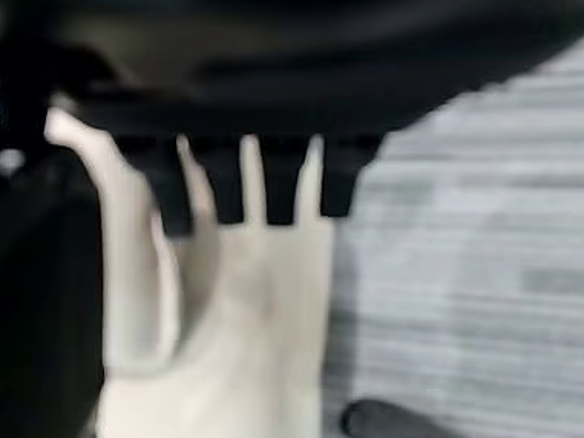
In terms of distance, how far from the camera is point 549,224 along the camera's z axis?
0.57 metres

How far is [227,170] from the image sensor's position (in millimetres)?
111

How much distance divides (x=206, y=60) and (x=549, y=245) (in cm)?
59.8

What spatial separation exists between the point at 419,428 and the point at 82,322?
0.54 metres

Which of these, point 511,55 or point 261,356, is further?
point 261,356

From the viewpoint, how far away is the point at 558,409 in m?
0.52

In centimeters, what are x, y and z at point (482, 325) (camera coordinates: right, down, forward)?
(22.8, 12.8, 55.8)

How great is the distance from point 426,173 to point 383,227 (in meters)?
0.09

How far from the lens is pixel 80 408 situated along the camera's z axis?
0.10 metres

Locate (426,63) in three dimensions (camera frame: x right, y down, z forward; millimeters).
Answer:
(18, -21, 64)

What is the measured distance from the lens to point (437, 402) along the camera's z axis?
1.802 ft

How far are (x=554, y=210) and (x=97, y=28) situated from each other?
62.2 cm

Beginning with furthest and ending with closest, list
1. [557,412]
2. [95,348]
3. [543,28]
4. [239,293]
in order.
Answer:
[557,412] > [239,293] > [95,348] > [543,28]

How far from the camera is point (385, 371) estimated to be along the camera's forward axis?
1.883ft

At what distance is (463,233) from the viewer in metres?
0.59

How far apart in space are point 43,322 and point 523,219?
0.60 metres

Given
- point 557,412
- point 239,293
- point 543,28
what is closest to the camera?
point 543,28

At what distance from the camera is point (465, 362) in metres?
0.55

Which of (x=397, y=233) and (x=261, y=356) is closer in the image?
(x=261, y=356)

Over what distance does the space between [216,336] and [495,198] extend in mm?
452

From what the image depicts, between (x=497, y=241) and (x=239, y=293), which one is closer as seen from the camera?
(x=239, y=293)

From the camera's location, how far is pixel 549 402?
0.52 m

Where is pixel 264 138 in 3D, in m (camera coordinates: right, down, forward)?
(-0.005, -0.016, 0.092)
